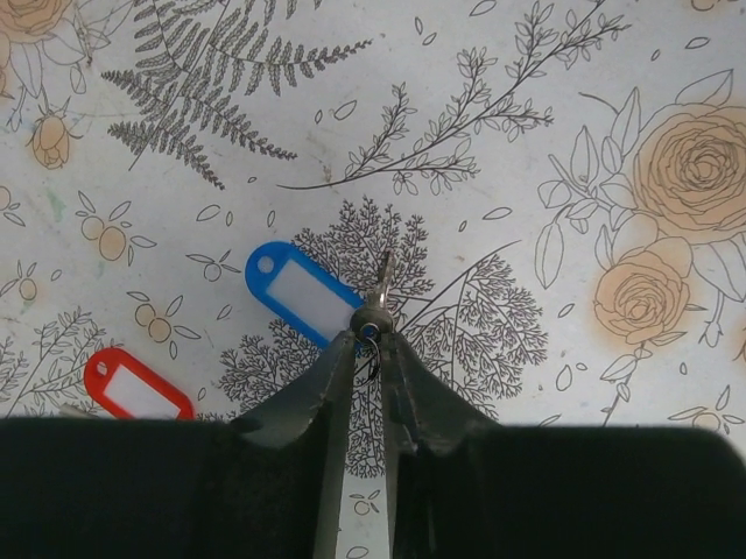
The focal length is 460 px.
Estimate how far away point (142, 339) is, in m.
0.170
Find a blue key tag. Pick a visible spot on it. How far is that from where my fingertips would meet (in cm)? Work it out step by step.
Where the fingertips would meet: pixel (364, 342), depth ≈ 14.9 cm
Blue key tag: pixel (286, 280), depth ≈ 15.7 cm
Ahead = object depth - fingertip depth = 15.7 - 14.9 = 0.8 cm
Right of the fingertips ≈ -2.7 cm
Down from the fingertips ≈ -2.0 cm
Total distance = √(ahead² + right² + down²) = √(0.8² + (-2.7)² + (-2.0)²) = 3.5 cm
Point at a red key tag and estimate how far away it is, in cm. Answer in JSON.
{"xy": [120, 383], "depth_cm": 17.1}
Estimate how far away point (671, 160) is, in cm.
13.2
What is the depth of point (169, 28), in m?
0.155
